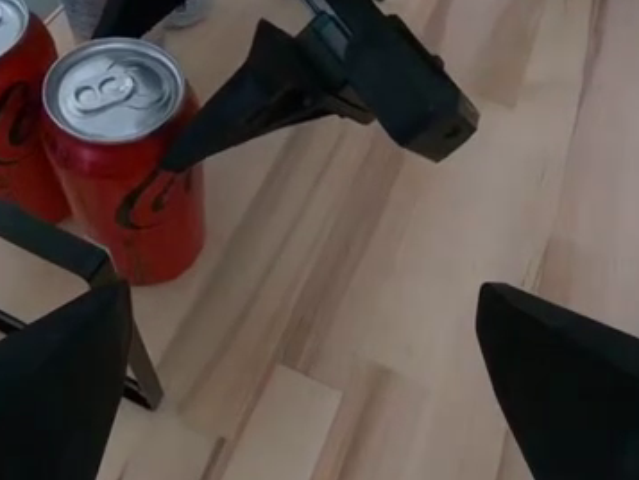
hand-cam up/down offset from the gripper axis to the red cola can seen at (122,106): 1.9 cm up
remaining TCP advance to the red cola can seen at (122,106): 12.1 cm
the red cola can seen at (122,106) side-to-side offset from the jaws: 6.5 cm to the left
